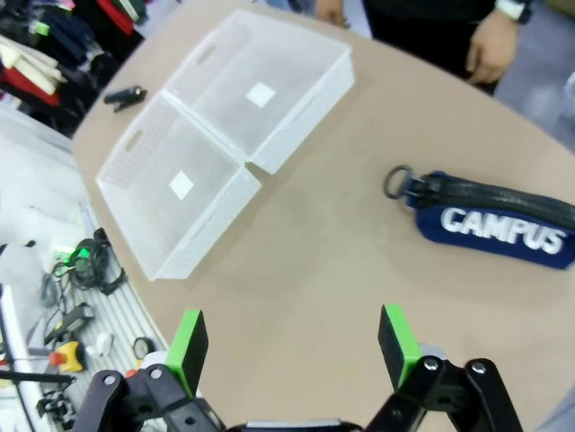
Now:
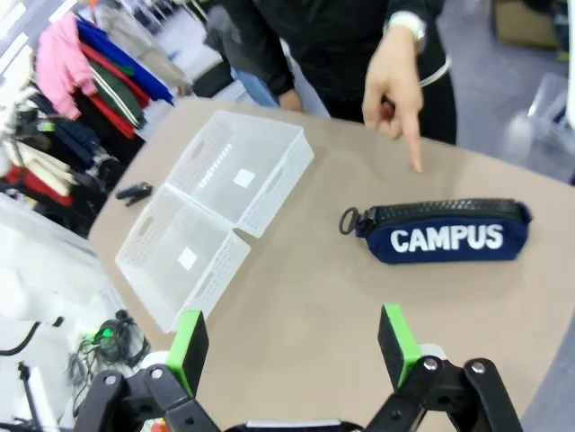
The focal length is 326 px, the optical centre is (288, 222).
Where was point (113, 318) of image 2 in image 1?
[91, 237]
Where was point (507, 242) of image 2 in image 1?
[564, 251]
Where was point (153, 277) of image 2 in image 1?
[138, 201]
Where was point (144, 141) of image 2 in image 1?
[142, 38]
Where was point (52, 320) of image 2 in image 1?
[24, 242]
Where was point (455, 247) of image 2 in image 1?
[511, 240]
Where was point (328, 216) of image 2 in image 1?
[366, 163]
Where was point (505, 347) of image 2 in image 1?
[534, 363]
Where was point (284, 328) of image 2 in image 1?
[294, 292]
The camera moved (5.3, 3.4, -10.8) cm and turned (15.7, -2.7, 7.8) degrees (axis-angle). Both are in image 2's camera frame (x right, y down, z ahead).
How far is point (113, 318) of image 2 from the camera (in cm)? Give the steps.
In image 1: (91, 237)
Lens distortion: too large to triangulate
Estimated depth: about 94.2 cm
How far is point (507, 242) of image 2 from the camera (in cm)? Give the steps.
In image 1: (564, 251)
Lens distortion: too large to triangulate
Estimated depth: about 34.9 cm
